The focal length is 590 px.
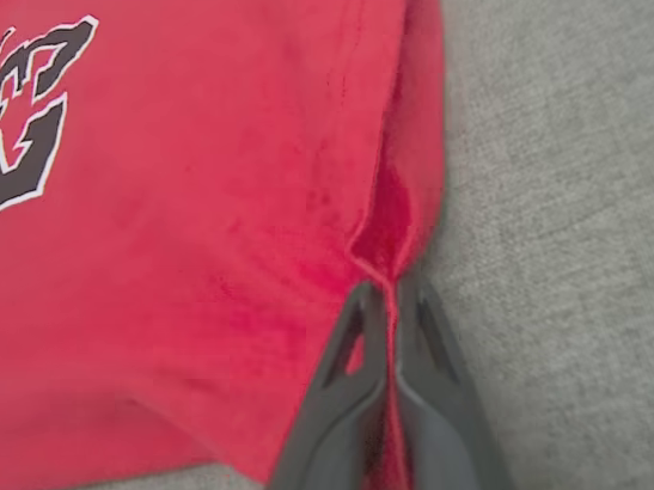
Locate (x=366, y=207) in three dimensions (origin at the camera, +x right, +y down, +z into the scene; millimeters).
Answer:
(7, -7, 107)

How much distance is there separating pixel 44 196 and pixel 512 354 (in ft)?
0.53

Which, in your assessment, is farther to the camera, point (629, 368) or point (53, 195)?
point (53, 195)

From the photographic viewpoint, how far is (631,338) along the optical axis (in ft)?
0.27

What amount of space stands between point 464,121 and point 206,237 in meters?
0.06

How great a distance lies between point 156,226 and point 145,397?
44 mm

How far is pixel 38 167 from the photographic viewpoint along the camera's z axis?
0.21 m

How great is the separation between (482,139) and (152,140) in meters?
0.10

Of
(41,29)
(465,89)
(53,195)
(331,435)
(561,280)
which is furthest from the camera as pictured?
(41,29)

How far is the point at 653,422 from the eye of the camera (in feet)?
0.26

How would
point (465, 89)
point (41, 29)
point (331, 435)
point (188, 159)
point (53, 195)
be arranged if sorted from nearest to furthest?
point (331, 435) → point (465, 89) → point (188, 159) → point (53, 195) → point (41, 29)

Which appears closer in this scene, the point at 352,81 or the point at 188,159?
the point at 352,81

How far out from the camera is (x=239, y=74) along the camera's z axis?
16.0 cm

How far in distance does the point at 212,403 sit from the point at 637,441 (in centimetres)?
7.8

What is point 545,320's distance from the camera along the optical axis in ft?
0.30

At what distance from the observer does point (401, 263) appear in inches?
4.04

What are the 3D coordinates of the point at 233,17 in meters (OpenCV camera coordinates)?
(-0.027, -0.065, 0.172)

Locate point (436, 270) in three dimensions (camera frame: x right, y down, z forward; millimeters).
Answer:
(20, 5, 105)

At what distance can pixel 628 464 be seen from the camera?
78 millimetres

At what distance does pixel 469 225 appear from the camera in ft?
0.34

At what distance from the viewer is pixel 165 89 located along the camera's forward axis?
17.6cm

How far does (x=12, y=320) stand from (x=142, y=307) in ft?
0.18

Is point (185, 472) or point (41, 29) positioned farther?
point (41, 29)
